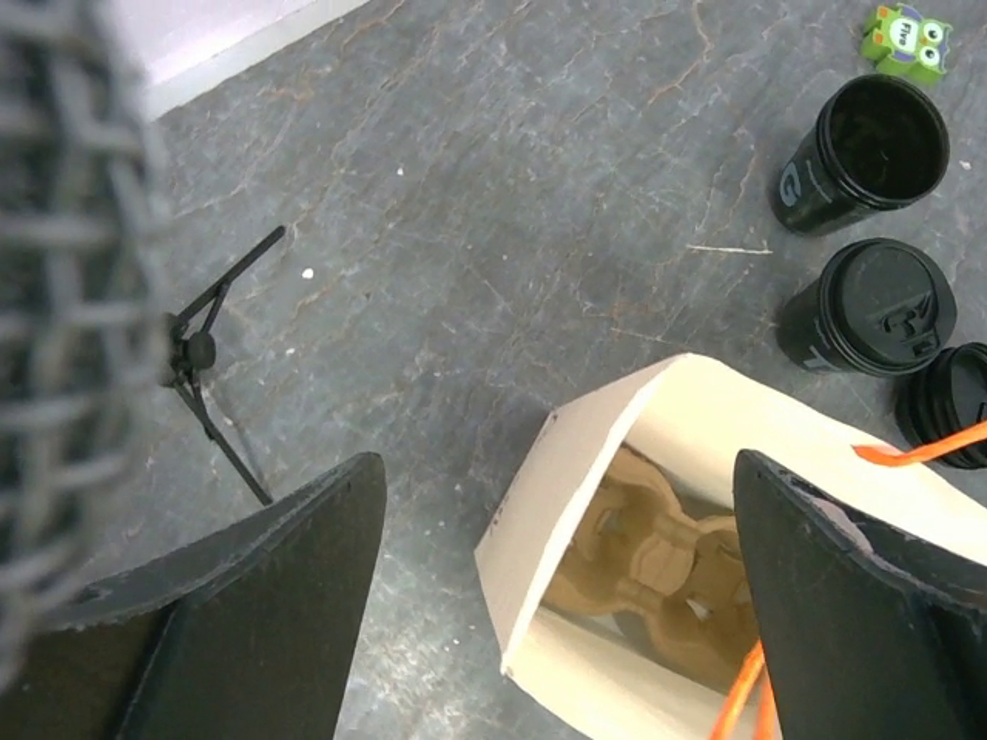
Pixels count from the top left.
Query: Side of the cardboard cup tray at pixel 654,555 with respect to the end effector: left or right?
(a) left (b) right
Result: b
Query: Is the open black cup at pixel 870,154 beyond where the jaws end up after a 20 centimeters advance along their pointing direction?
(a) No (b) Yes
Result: b
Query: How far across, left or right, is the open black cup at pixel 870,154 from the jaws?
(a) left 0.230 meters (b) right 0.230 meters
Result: b
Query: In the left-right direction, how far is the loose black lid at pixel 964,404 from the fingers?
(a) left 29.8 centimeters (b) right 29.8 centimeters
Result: b
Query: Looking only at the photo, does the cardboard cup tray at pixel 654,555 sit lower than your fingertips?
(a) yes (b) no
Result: a
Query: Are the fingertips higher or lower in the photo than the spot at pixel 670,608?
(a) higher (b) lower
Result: a
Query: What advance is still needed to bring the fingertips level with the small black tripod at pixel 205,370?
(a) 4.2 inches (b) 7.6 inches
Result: b
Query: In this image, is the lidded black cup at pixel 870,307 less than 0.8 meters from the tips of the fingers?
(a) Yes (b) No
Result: a
